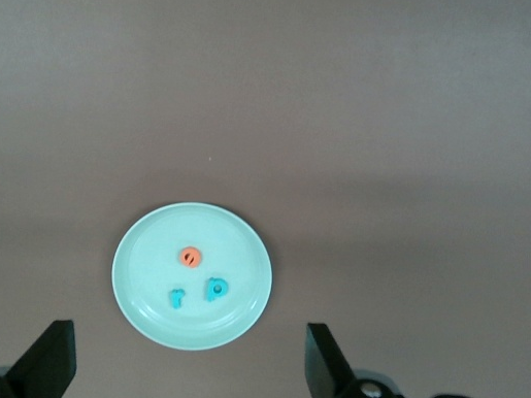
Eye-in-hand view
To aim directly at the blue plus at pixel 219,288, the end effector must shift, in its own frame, down.
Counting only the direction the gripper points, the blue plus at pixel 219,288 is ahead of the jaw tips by 0.343 m.
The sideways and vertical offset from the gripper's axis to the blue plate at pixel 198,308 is 0.014 m to the left and 0.141 m down.
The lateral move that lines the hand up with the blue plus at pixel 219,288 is 0.013 m to the right.
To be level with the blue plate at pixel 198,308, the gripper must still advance 0.346 m.
